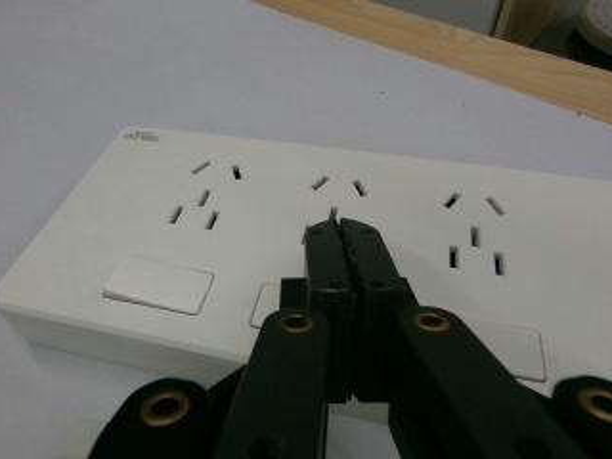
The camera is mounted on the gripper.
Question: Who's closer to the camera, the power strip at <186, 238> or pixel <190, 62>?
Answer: the power strip at <186, 238>

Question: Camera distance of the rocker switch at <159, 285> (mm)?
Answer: 117mm

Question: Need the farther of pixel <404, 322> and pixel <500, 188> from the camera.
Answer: pixel <500, 188>

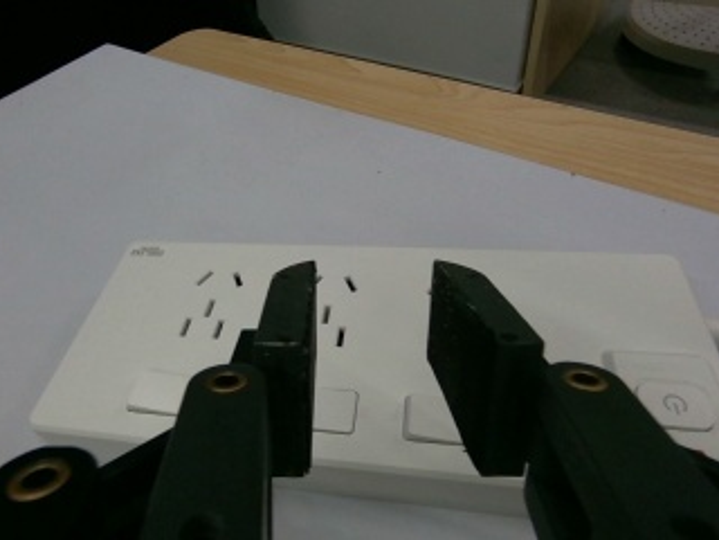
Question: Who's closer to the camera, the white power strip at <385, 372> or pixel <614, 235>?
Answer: the white power strip at <385, 372>

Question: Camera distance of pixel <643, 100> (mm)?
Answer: 1368mm

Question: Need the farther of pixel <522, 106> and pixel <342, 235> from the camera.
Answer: pixel <522, 106>

